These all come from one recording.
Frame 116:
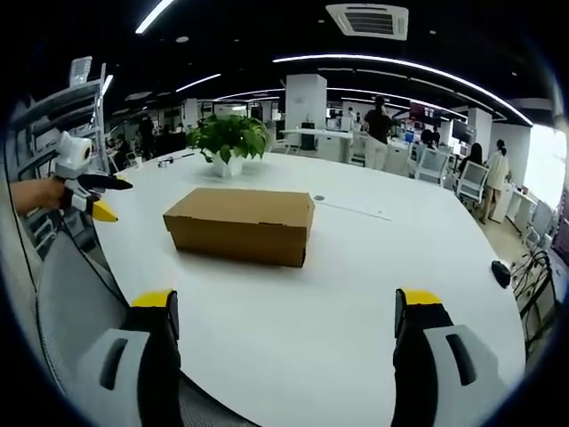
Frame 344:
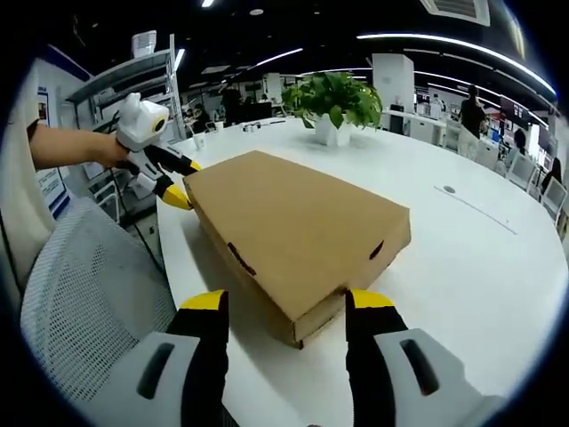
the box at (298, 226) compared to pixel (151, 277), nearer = box at (298, 226)
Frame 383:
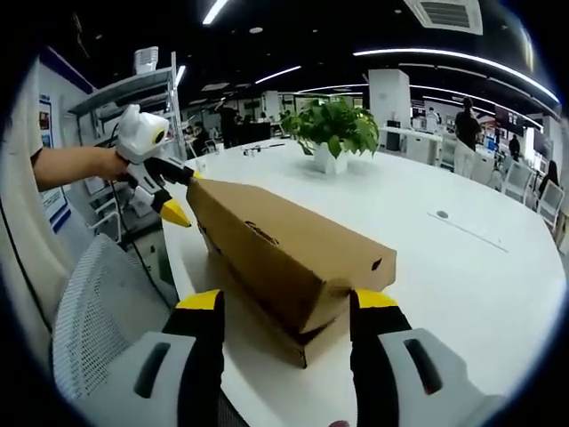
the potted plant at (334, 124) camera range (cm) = 57.9
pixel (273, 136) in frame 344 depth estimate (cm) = 88.5
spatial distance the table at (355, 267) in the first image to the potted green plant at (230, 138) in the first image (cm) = 66.6
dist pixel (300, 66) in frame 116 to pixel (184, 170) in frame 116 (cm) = 514.2
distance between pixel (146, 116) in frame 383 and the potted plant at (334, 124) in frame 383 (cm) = 55.7
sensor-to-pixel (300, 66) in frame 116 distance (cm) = 417.4
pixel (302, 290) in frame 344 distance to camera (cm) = 10.2
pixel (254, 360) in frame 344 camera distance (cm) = 13.5
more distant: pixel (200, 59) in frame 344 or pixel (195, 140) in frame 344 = pixel (200, 59) in frame 344
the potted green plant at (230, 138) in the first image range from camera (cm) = 71.3
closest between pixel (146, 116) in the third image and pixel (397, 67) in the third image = pixel (146, 116) in the third image
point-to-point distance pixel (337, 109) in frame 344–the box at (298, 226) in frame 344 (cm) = 51.0
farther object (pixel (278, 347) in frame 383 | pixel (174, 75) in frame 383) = pixel (174, 75) in frame 383
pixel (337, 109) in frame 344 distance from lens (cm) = 50.7
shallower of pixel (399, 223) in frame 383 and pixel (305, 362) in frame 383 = pixel (305, 362) in frame 383
